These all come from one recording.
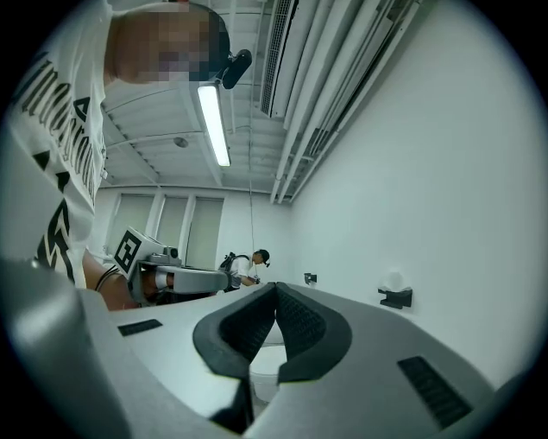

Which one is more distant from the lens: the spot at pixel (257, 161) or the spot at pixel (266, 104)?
spot at pixel (257, 161)
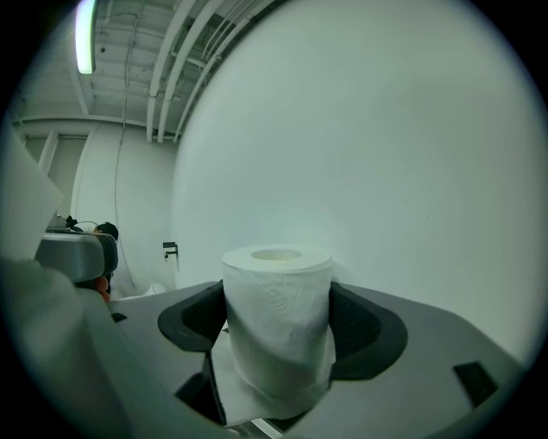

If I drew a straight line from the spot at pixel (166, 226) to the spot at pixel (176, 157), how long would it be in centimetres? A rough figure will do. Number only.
108
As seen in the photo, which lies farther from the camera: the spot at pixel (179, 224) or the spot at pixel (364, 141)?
spot at pixel (179, 224)
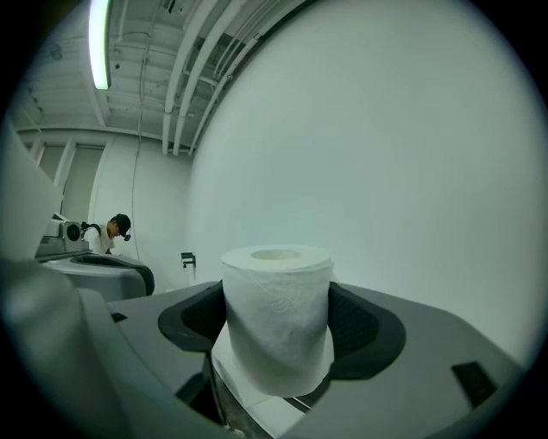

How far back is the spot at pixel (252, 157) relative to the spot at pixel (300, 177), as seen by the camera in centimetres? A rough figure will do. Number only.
15
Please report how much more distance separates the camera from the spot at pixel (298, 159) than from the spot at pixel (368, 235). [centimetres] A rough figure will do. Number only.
10
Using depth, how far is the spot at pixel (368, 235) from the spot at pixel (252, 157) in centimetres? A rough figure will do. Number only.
38
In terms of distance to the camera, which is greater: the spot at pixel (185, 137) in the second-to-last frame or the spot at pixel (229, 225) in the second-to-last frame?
spot at pixel (185, 137) in the second-to-last frame
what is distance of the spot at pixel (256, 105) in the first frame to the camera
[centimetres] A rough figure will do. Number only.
124
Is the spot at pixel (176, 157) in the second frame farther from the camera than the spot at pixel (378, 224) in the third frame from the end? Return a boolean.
true
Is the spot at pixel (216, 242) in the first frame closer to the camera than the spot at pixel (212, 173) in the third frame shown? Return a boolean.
false
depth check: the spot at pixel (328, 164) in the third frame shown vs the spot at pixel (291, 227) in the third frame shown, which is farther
spot at pixel (291, 227) in the third frame shown
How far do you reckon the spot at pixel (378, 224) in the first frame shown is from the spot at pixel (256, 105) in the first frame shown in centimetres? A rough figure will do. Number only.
172
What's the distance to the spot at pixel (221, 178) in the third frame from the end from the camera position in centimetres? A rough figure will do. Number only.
263
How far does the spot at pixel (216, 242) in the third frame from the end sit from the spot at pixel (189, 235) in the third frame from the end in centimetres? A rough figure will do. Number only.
71
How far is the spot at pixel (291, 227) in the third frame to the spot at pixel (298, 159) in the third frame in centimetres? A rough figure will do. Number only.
14
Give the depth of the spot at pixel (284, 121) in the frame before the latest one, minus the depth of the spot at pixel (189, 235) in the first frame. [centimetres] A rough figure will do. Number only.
-255
